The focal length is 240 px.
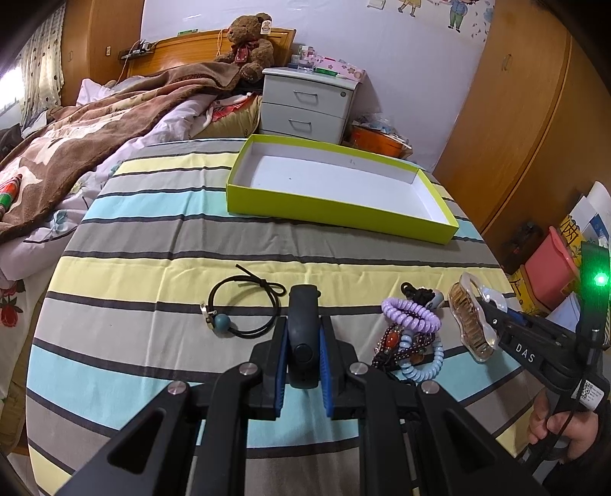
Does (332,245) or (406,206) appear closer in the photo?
(332,245)

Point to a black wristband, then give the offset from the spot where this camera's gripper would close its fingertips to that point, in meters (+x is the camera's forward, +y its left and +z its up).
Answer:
(304, 336), offset (-0.027, -0.001, 0.001)

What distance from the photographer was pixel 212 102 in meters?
0.735

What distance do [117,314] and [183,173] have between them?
8.02 inches

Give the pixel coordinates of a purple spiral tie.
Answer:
[411,315]

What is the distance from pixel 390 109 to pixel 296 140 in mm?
1199

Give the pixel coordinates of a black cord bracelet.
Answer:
(244, 309)

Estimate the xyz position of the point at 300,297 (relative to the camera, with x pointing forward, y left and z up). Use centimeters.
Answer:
(12.6, 0.1, -1.9)

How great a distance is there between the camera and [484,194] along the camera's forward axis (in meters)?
0.655

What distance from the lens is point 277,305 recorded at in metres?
0.176

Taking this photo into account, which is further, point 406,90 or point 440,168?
point 440,168

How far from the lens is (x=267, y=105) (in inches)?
34.38

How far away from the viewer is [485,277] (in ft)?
0.806

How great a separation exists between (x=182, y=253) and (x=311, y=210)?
0.130m

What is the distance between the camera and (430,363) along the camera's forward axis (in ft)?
0.541

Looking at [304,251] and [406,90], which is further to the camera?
[406,90]

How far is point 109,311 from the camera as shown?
14.1cm

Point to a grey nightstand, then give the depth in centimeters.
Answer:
[306,107], 84.9 centimeters

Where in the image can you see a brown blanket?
[76,137]

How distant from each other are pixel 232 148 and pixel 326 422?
0.369m

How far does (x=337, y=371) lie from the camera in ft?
0.240

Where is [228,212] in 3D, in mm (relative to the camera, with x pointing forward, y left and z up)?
(231, 76, 52)
